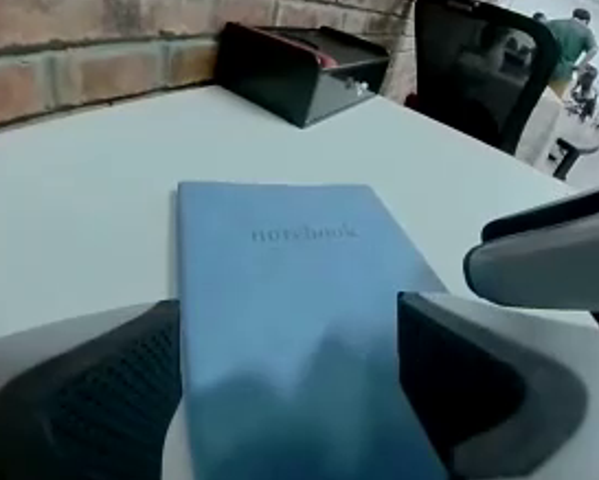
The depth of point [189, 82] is 34.1 cm.
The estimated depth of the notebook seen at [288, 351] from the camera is 15.3 cm.
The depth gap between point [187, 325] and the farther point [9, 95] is 4.2 cm.
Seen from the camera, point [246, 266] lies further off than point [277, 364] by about 3.4 cm.
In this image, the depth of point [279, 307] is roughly 16.8 cm.
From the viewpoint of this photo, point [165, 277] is 17.1 cm away.
